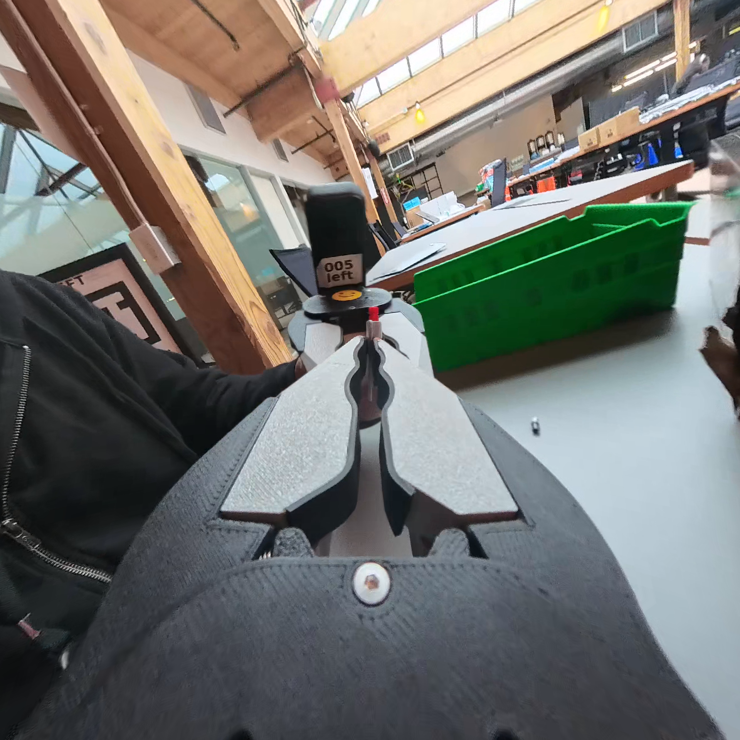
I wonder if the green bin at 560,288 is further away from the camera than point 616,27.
No

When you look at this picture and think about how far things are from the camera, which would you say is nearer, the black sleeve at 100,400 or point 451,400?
It's point 451,400.

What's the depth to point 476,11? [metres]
Close to 3.71 m.

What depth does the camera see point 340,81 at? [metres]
Depth: 4.15 m.

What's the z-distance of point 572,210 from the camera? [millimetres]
I'd estimate 676 mm.

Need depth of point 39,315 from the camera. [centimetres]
Somewhere near 30 cm.

